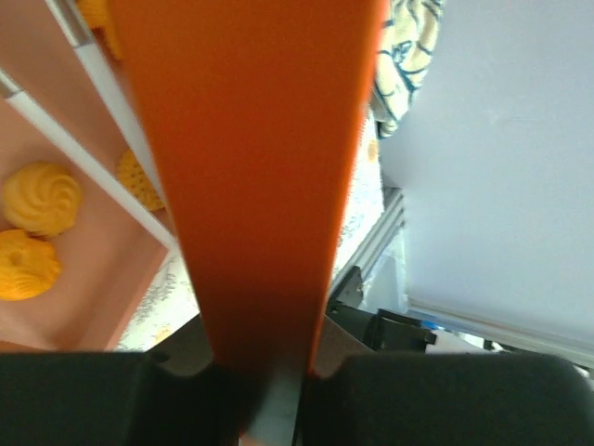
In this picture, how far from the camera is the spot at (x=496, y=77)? 23.0 inches
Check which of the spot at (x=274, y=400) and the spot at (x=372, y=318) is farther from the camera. the spot at (x=372, y=318)
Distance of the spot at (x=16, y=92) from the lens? 6.5 inches
